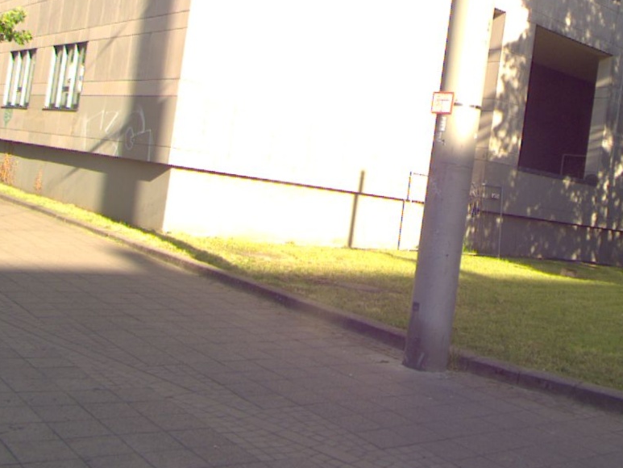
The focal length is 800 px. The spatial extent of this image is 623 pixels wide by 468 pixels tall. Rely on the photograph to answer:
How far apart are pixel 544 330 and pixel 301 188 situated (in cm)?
863

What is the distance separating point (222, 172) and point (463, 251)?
9783 mm

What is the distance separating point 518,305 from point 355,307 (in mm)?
3097

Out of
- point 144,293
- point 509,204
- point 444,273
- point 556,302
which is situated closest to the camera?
point 444,273

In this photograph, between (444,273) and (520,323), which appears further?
(520,323)

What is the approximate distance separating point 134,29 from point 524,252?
1218 centimetres

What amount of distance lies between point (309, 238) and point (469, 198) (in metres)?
11.0

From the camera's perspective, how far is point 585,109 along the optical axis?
30.2 meters

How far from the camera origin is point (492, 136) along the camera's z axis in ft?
68.7

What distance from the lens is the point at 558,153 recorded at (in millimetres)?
29572

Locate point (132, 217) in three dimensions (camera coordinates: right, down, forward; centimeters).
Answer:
(-374, -36, 1723)

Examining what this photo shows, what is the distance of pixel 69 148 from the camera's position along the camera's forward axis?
20.1 metres

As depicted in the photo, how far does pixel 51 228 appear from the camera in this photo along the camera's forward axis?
49.8ft

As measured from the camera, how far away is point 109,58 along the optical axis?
61.4ft

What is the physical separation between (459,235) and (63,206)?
15.4m

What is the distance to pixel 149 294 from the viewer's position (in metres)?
9.70

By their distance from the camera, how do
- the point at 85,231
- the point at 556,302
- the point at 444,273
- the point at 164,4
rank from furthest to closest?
the point at 164,4, the point at 85,231, the point at 556,302, the point at 444,273

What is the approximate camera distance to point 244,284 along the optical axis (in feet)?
34.9

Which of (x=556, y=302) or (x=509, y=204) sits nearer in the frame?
(x=556, y=302)

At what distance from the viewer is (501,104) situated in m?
21.1

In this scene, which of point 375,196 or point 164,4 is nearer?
point 164,4

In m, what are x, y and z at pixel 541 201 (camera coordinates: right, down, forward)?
(6.65, -0.89, 22.48)

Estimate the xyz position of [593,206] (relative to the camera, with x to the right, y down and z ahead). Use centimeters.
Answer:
(877, -80, 2406)
